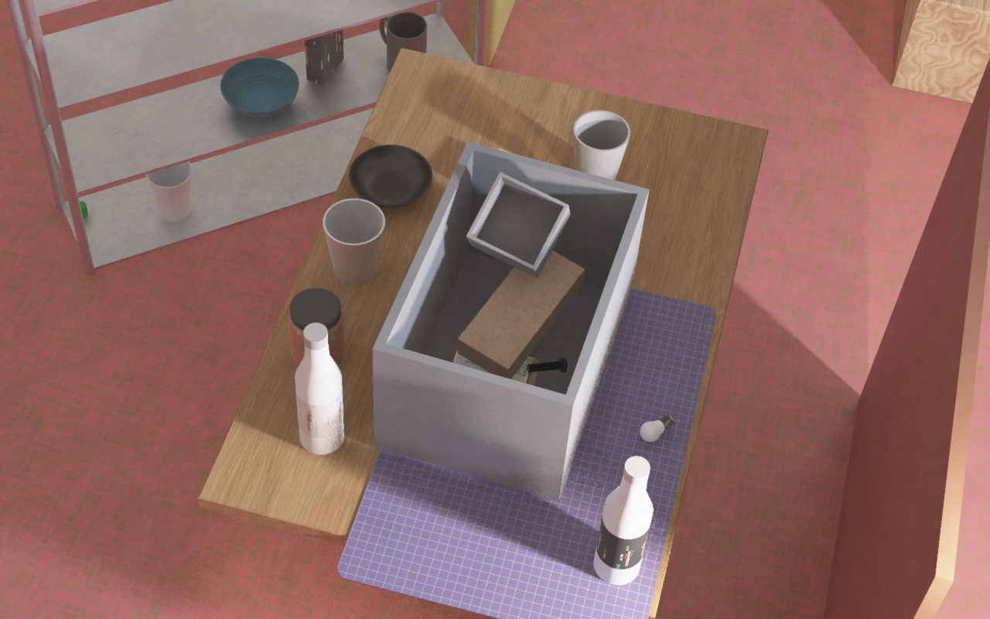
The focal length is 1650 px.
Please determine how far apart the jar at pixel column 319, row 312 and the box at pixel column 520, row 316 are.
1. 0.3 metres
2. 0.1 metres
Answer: 1
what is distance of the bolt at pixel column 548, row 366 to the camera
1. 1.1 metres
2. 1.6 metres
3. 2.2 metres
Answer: 3
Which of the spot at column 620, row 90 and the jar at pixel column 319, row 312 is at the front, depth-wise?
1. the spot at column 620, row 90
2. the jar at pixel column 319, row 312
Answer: 2
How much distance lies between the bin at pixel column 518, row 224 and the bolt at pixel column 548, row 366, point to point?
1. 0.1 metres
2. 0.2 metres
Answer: 2
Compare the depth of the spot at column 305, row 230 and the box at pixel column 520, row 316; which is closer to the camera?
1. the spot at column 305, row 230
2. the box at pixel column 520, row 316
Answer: 2
